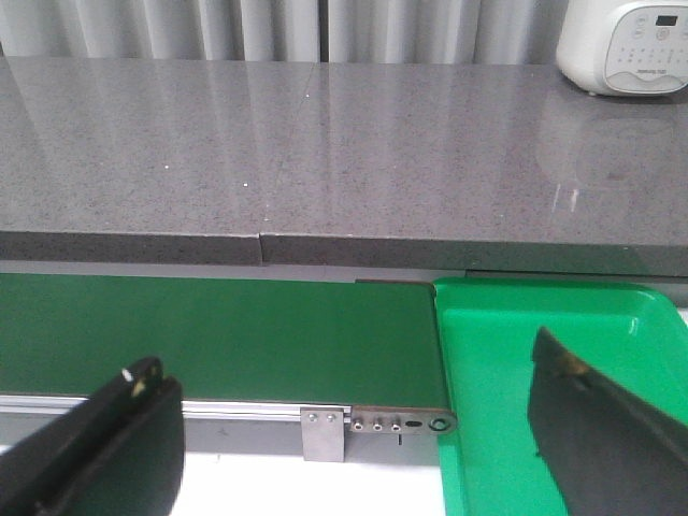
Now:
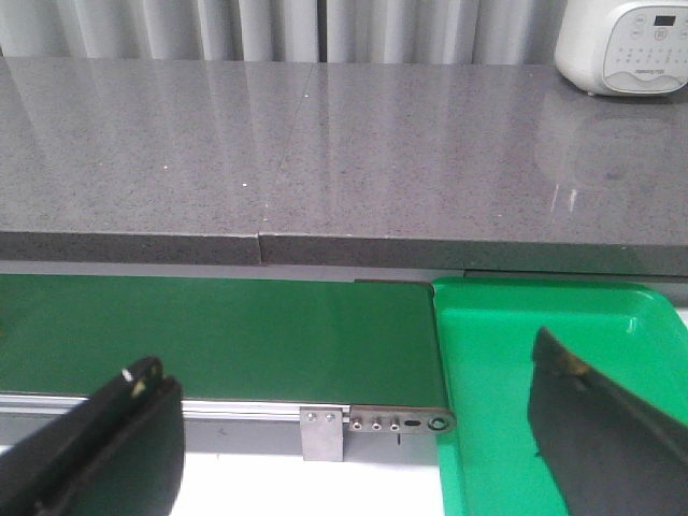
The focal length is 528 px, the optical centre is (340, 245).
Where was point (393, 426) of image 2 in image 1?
[395, 426]
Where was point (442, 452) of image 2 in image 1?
[443, 452]
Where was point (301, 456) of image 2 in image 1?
[302, 456]
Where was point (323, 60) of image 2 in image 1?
[324, 60]
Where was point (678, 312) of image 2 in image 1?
[680, 312]
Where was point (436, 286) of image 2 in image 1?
[438, 286]
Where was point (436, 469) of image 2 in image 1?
[438, 469]
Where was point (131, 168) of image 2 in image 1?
[132, 167]
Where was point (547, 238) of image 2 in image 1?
[549, 238]
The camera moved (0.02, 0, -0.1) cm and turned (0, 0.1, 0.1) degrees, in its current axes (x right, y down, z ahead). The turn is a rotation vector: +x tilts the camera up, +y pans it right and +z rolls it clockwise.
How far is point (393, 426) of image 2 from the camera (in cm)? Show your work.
Match in image 1: (395, 426)
Lens distortion: small
With the camera's turn undone = (395, 426) rotated by (0, -0.1, -0.1) degrees = (394, 426)
Shift in x = 394 - 393 = 1 px, too small to triangulate
Depth: about 40.9 cm
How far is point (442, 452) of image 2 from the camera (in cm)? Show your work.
Match in image 1: (443, 452)
Lens distortion: small
With the camera's turn undone = (443, 452) rotated by (0, -0.1, -0.1) degrees = (442, 452)
Shift in x = 442 - 442 = 0 px, too small to triangulate
Depth: about 42.2 cm
